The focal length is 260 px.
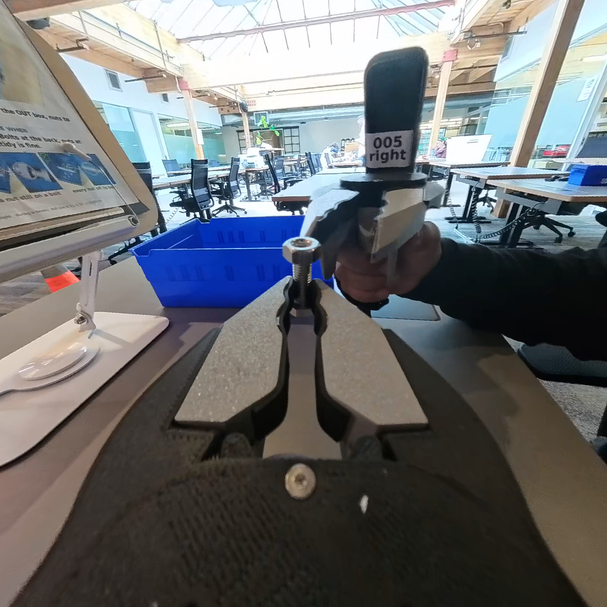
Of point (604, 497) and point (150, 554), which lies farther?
point (604, 497)

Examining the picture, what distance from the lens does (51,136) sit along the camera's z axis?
0.26 meters

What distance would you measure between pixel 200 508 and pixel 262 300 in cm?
7.5

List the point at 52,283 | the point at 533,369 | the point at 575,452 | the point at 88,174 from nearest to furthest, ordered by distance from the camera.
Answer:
the point at 575,452, the point at 88,174, the point at 533,369, the point at 52,283

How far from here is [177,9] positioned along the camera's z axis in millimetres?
4307

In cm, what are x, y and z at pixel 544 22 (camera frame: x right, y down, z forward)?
(378.5, -441.6, 402.3)

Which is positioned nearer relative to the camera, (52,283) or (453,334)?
(453,334)

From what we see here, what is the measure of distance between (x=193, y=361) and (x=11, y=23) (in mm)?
434

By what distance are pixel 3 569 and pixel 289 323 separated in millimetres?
232

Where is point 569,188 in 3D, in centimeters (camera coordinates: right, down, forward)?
(185.7, -80.5, 178.7)

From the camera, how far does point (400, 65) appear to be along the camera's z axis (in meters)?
0.18

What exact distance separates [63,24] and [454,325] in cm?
660.6

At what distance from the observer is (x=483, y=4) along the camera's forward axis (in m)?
3.78

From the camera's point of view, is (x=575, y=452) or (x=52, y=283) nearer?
(x=575, y=452)

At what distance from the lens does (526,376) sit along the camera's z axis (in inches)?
10.33

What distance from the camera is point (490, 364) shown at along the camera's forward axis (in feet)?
0.91

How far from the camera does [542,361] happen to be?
0.37m

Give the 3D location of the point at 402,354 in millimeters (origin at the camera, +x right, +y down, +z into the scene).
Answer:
(33, 17, 84)

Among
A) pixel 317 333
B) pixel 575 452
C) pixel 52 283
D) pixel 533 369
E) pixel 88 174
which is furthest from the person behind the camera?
pixel 52 283

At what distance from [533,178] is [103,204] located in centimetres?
332.6

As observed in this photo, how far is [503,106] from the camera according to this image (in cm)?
464.0

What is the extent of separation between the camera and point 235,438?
0.198ft

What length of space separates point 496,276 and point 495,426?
158 mm
